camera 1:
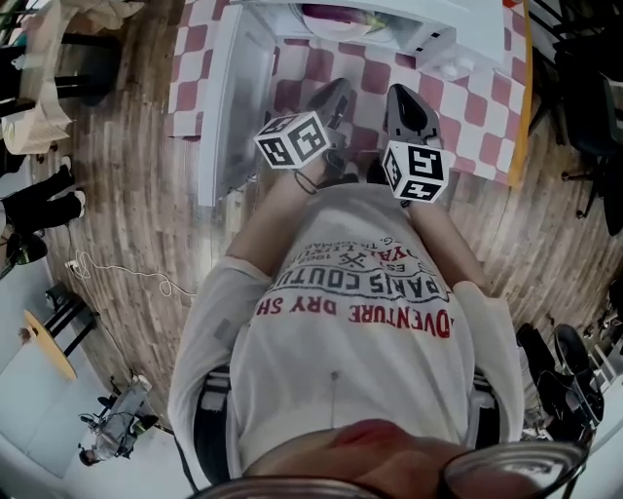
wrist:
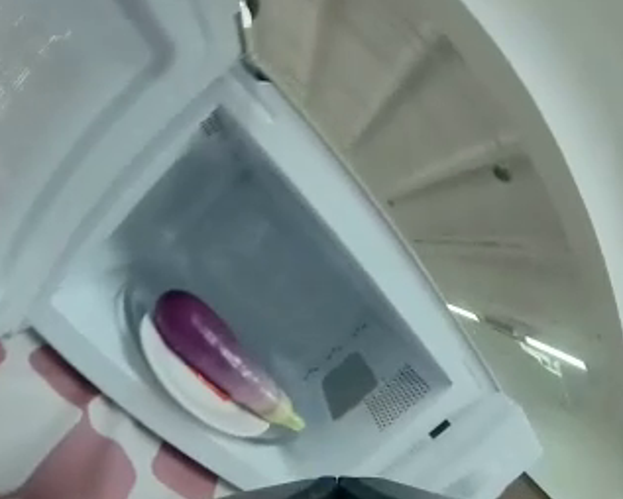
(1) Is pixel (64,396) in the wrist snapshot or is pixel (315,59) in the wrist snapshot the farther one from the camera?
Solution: pixel (315,59) in the wrist snapshot
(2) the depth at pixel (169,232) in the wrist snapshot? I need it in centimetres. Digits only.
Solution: 40
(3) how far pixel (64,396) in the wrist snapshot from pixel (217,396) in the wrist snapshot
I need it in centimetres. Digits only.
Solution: 13
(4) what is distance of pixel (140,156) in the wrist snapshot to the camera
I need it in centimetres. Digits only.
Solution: 18
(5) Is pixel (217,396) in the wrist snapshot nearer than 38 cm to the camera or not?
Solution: yes
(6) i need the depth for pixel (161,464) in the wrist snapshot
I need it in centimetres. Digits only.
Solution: 19
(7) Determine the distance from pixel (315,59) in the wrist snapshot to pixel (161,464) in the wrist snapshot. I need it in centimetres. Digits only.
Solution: 556
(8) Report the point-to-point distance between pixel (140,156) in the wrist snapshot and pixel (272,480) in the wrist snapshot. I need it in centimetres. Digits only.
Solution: 28
